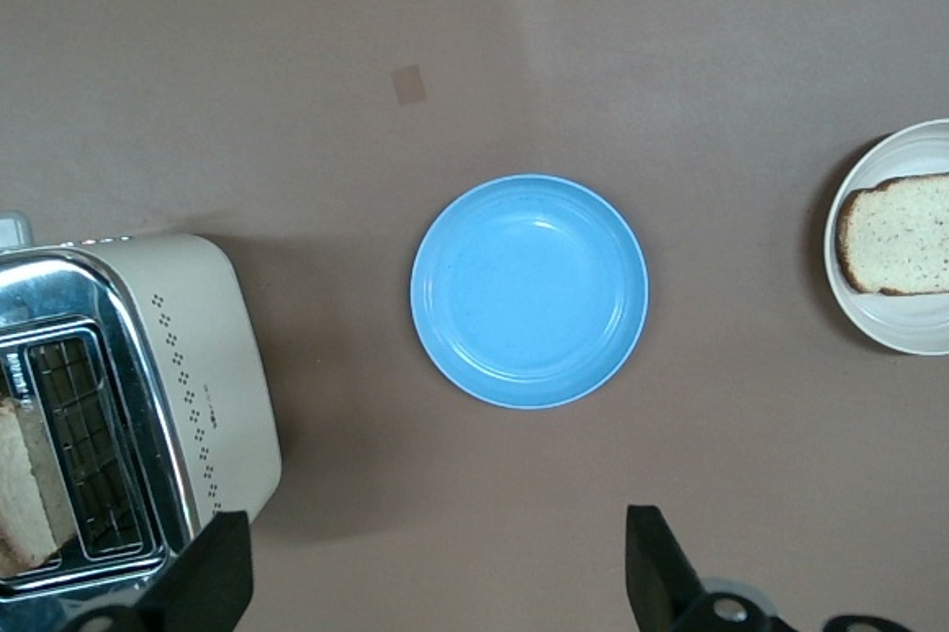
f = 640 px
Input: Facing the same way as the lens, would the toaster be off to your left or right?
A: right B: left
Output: B
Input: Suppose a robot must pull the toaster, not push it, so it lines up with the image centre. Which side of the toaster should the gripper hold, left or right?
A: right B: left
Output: A
